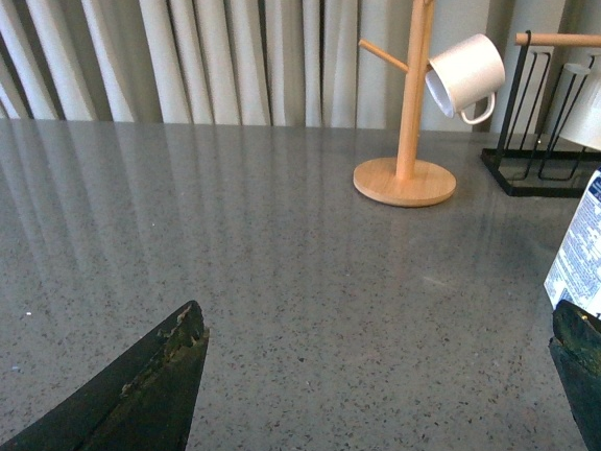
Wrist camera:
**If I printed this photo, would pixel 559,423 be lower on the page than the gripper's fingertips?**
yes

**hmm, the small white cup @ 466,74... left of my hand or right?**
right

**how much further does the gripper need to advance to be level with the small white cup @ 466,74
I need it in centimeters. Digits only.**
37.8

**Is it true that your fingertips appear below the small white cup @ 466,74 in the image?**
yes

